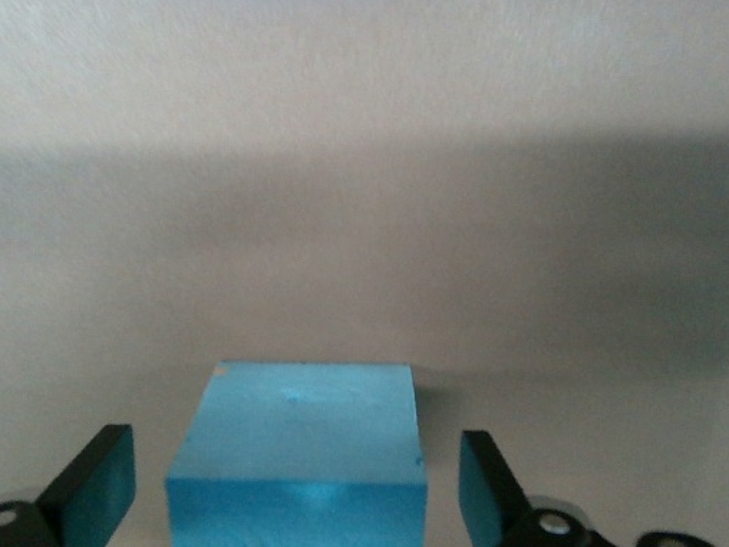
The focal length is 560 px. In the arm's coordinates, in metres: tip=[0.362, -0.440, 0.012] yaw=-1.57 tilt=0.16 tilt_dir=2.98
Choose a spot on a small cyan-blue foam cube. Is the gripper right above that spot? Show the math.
Small cyan-blue foam cube: pixel (297, 480)
Where the gripper would land: (298, 459)
Error right in the picture ≈ 0.004 m
Error up in the picture ≈ 0.019 m, after correcting for the viewing angle (in raw pixels, the point is below the landing spot)
Picture right, in the arm's axes = (cos(yaw), sin(yaw)) = (cos(-1.57), sin(-1.57)) = (0.001, -1.000)
Picture up, in the arm's axes = (-sin(yaw), cos(yaw)) = (1.000, 0.001)
Move = error right × picture right + error up × picture up = 0.004 × (0.001, -1.000) + 0.019 × (1.000, 0.001) = (0.019, -0.004) m
Goal = tip + move = (0.362, -0.440) + (0.019, -0.004) = (0.381, -0.444) m
Distance to move = √(0.019² + (-0.004)²) = 0.019 m
Lined up (within 0.02 m)? 0.019 < 0.02, so yes
